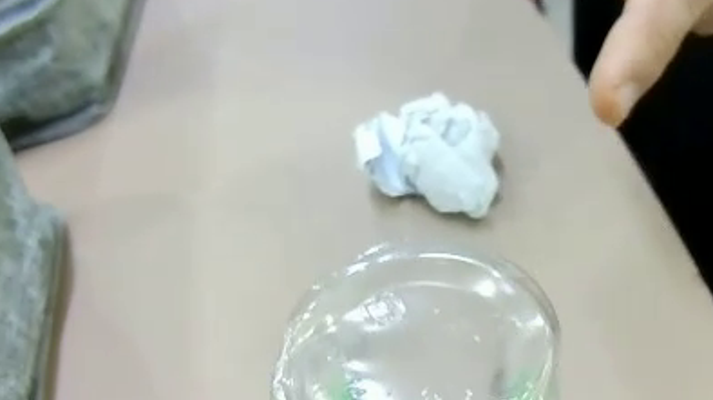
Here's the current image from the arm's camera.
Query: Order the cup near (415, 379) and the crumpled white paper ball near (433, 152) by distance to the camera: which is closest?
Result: The cup
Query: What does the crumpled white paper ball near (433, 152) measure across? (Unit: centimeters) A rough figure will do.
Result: Around 4 centimeters
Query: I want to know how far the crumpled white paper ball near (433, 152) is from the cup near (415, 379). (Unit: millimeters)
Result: Around 174 millimeters
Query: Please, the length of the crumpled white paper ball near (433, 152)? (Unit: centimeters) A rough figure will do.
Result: Around 6 centimeters
